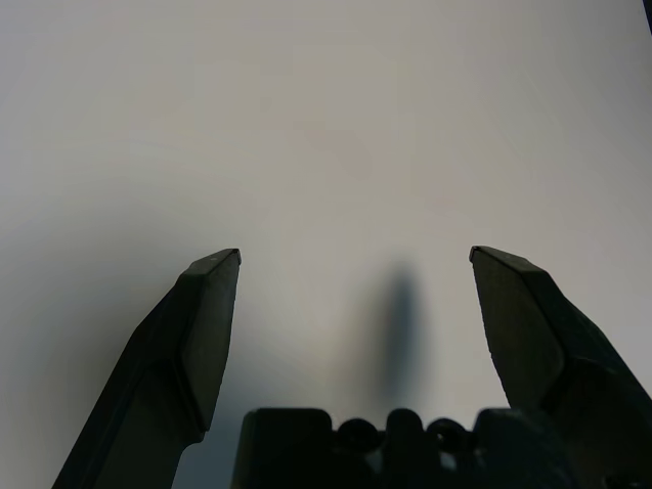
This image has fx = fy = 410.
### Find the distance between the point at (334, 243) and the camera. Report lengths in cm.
15.4 centimeters

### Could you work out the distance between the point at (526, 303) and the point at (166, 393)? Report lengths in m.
0.077 meters

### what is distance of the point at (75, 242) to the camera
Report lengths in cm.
13.4 centimeters

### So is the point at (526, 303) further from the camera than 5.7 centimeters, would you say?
yep

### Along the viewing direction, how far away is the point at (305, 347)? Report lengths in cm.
13.8 centimeters

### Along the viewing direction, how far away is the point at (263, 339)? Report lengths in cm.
13.6 centimeters

